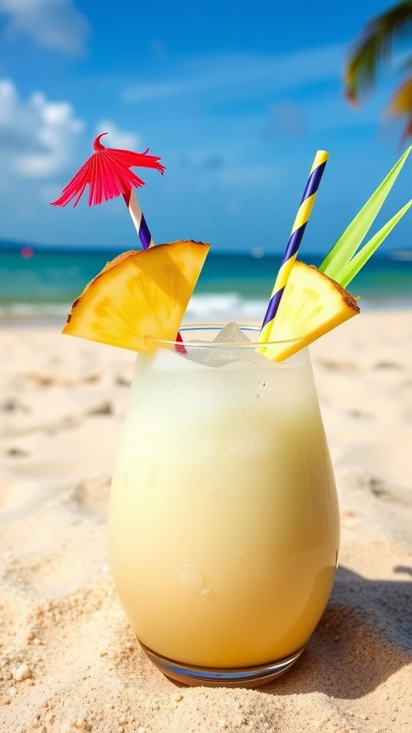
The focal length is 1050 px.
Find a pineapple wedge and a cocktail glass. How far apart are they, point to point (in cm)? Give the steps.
Pineapple wedge: at (139, 297), depth ≈ 37.2 cm
Cocktail glass: at (223, 510), depth ≈ 37.0 cm
Offset across the image ≈ 8.1 cm
Depth offset = 37.2 - 37.0 = 0.2 cm
Straight-line distance = √(offset across the image² + depth offset²) = √(8.1² + 0.2²) = 8.1 cm
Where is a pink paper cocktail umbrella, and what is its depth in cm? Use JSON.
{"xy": [113, 185], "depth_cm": 37.5}
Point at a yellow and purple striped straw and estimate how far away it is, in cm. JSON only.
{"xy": [294, 243], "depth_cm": 38.6}
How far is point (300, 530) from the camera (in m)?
0.380
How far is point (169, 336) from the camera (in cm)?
38.7
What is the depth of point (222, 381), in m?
0.375
